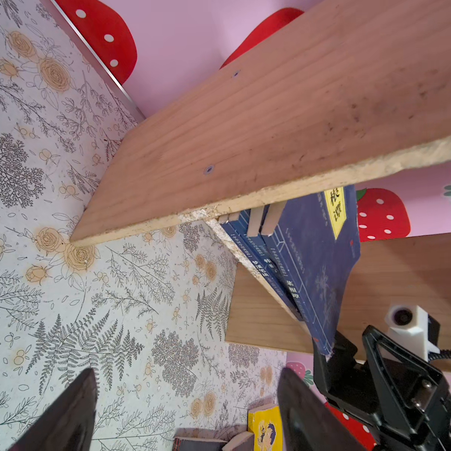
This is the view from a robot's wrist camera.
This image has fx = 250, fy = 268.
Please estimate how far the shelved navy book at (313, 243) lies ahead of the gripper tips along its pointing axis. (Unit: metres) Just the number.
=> 0.138
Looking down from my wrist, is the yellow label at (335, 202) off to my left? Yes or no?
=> no
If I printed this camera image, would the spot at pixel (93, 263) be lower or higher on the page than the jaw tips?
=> higher
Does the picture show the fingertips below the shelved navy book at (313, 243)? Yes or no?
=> yes
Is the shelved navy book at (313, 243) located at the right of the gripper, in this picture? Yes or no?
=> yes
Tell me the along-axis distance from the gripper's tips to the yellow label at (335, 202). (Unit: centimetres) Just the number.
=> 19.4
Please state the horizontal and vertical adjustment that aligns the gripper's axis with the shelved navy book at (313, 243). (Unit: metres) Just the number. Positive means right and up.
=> [0.111, -0.022]
